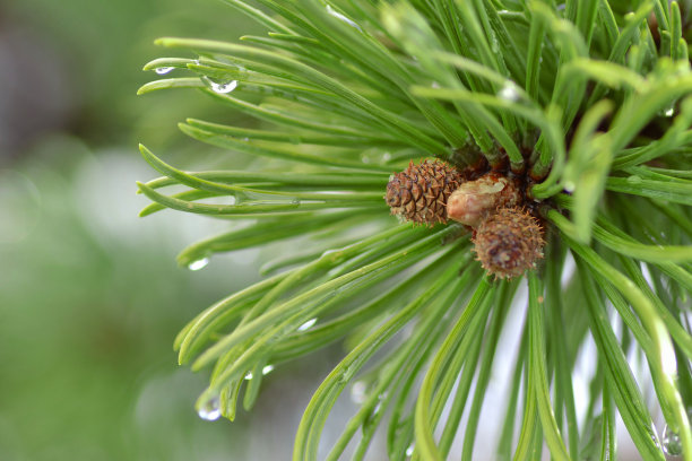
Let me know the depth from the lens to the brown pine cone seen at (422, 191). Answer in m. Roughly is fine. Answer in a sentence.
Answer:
The brown pine cone seen at (422, 191) sits about 0.11 m away.
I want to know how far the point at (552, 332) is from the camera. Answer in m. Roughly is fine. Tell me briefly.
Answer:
Close to 0.12 m.
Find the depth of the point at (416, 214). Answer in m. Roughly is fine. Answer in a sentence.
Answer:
Its depth is about 0.11 m.
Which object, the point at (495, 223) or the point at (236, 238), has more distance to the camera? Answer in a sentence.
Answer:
The more distant is the point at (236, 238).
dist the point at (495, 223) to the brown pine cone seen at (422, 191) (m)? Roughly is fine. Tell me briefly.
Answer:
Somewhere around 0.01 m.
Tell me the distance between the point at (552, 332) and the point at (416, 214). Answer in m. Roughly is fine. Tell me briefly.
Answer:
Close to 0.03 m.
